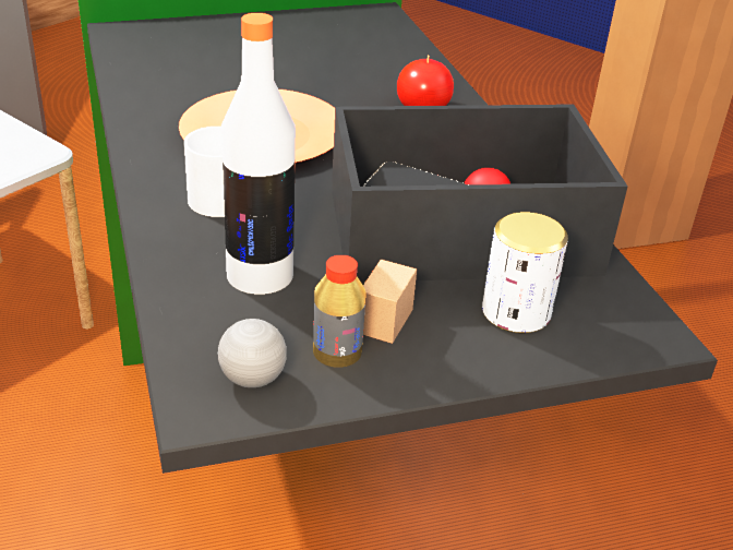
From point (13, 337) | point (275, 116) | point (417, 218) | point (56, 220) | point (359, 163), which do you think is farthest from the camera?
point (56, 220)

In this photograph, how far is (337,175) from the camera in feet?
3.796

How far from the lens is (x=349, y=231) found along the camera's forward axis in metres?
1.043

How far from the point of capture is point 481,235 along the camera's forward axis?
1.061 m

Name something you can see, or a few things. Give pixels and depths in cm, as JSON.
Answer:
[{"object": "bottle", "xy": [259, 170], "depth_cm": 95.9}, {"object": "can", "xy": [524, 272], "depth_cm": 97.1}, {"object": "box", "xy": [388, 300], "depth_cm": 96.5}]

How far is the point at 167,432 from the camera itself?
872 mm

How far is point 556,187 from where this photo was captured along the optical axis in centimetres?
103.6

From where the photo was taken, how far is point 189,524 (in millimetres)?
1780

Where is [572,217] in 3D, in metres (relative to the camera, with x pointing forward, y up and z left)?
(1.062, 0.063, -0.226)

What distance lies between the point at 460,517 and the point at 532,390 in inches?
37.45

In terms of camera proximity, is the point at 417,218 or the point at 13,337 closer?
the point at 417,218

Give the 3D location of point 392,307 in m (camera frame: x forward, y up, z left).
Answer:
(0.968, -0.033, -0.026)

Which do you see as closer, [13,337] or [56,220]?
[13,337]

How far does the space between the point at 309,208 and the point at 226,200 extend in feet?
0.694

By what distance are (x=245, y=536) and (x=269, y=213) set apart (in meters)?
0.959

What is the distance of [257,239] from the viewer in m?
1.008

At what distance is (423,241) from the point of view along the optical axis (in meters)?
1.057

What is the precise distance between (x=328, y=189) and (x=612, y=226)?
0.367 meters
